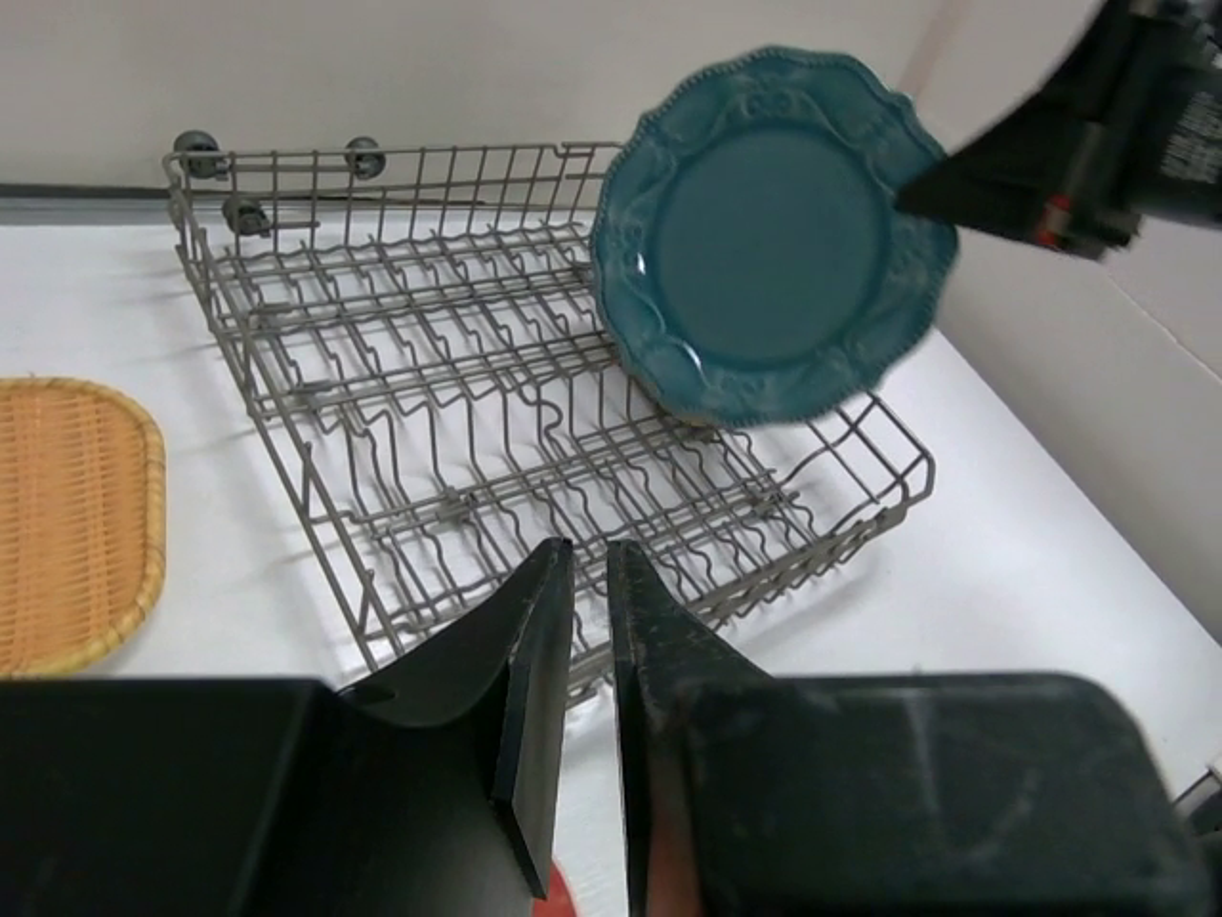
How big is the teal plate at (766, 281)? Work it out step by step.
True size ≈ 19.7 cm
Edges: (739, 58), (803, 420)
Size in pixels = √((803 - 739)² + (420 - 58)²) = 368 px
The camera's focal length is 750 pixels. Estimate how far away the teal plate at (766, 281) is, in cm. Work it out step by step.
Distance from the camera = focal length · true size / size in pixels = 750 · 19.7 / 368 = 40.1 cm
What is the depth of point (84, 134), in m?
0.55
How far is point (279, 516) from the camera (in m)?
0.46
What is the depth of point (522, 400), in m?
0.59
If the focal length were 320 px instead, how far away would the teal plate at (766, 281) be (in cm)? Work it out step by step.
Distance from the camera = focal length · true size / size in pixels = 320 · 19.7 / 368 = 17.1 cm
